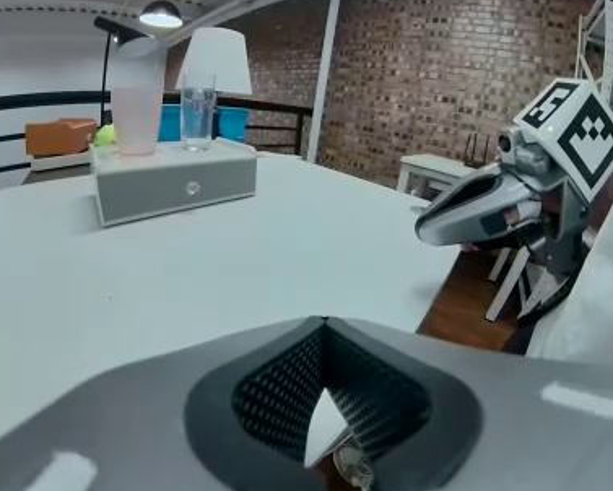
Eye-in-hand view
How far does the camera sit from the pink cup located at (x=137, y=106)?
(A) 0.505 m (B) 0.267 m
B
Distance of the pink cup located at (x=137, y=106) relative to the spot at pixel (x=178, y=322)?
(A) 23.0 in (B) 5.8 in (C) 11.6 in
C
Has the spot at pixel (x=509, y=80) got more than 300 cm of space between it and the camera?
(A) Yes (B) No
B
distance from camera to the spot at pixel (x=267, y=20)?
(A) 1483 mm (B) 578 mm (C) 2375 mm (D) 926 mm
C
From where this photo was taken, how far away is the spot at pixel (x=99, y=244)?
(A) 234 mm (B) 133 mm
A
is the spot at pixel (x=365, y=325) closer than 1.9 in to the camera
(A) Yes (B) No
B
